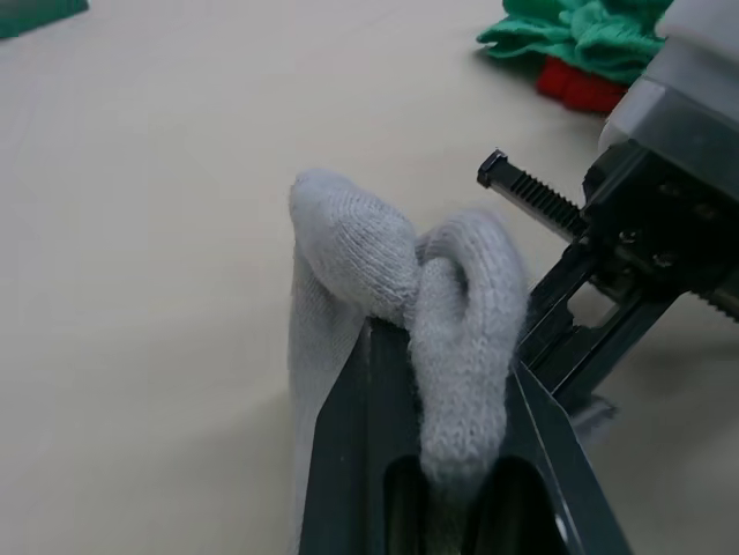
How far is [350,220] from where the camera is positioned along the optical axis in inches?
3.15

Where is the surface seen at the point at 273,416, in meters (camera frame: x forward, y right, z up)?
(0.154, -0.033, -0.048)

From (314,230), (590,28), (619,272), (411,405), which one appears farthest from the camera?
(590,28)

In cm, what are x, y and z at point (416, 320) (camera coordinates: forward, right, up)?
(7.0, 0.7, -0.7)

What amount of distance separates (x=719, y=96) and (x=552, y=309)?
2.18 inches

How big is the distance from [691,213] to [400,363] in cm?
8.3

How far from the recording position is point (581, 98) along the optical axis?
28.4 cm

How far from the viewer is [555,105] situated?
0.294 meters

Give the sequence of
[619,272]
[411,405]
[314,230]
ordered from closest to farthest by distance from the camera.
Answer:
[411,405], [314,230], [619,272]

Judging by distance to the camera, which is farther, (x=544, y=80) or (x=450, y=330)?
(x=544, y=80)

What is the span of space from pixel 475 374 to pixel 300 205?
5.1 centimetres

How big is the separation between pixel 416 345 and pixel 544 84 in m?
0.294

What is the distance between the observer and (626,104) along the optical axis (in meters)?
0.112

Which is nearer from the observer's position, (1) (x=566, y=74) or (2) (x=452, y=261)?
(2) (x=452, y=261)

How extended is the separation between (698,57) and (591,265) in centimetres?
5.1

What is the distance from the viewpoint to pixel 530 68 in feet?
1.070

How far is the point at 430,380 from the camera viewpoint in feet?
0.204

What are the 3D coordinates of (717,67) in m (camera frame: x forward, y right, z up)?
(0.087, 0.067, 0.040)

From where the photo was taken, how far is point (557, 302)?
0.115 meters

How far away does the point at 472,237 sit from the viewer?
2.78 inches

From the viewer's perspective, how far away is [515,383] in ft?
0.209

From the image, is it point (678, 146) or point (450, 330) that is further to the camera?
point (678, 146)
